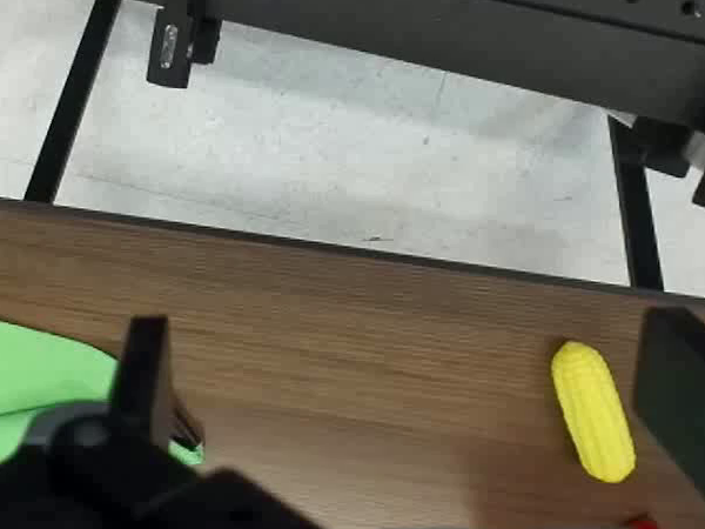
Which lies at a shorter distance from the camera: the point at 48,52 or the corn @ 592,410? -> corn @ 592,410
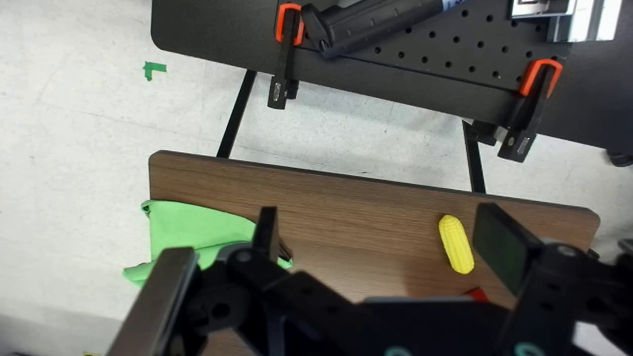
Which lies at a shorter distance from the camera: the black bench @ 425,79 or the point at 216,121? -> black bench @ 425,79
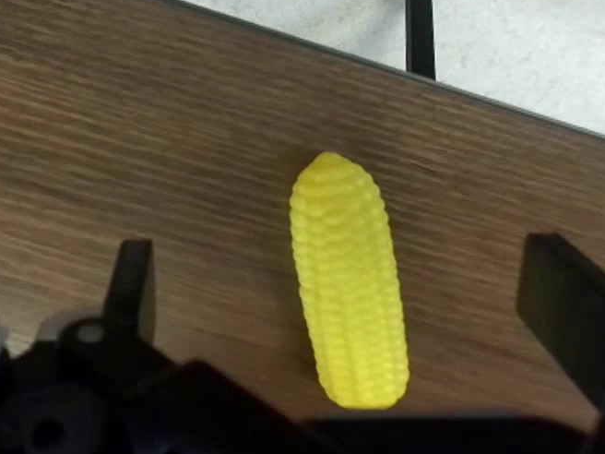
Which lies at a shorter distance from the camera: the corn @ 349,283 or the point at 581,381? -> point at 581,381
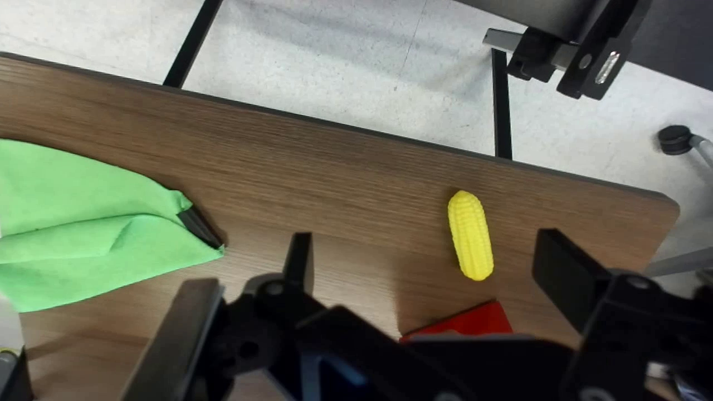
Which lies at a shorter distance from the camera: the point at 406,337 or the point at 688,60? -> point at 688,60
